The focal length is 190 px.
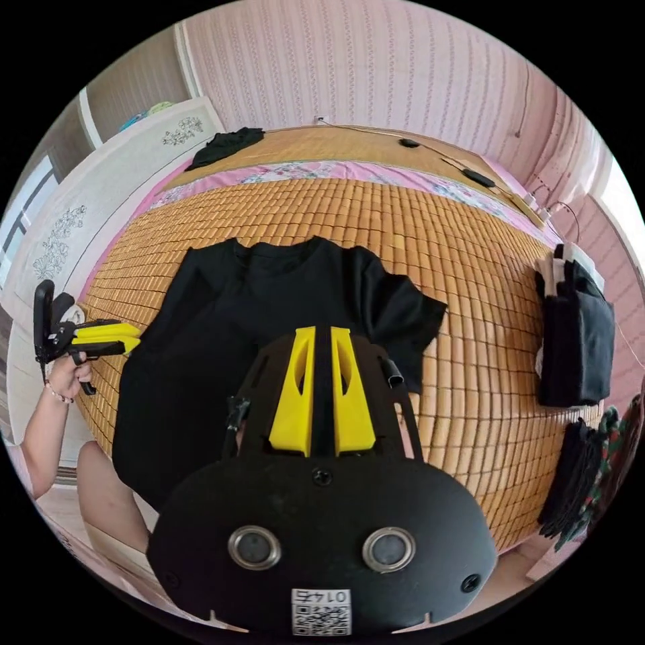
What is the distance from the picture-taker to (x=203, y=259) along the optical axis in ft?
0.987

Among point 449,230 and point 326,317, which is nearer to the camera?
point 326,317

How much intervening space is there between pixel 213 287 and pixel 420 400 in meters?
0.335

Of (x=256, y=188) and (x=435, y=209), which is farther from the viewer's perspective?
(x=256, y=188)

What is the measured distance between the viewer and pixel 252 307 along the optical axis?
25.4 cm

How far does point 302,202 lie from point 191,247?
26.2 centimetres

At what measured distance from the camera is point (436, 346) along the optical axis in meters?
0.213

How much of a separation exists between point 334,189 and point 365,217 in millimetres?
133

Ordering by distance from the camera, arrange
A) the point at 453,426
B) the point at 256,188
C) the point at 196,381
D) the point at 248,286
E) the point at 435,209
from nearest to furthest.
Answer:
the point at 453,426 < the point at 196,381 < the point at 248,286 < the point at 435,209 < the point at 256,188

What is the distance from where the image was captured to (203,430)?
191 millimetres

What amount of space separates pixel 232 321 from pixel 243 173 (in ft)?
1.949

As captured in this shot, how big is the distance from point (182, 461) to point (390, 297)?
35.6cm

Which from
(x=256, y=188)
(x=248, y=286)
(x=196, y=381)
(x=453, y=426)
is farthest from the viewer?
(x=256, y=188)

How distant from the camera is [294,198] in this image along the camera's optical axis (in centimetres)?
36.8

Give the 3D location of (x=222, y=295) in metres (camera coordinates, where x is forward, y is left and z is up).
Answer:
(0.266, 0.155, 0.052)

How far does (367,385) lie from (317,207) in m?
0.380

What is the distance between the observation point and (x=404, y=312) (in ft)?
0.756

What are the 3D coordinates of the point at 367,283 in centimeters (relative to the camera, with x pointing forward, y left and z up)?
(24.3, -6.0, 6.0)

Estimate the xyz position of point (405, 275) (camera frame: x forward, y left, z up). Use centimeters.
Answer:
(24.5, -11.7, 7.5)

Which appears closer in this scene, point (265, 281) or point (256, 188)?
point (265, 281)

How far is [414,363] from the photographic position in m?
0.205

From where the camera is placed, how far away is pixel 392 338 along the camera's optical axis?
220mm

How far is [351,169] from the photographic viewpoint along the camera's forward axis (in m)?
0.413
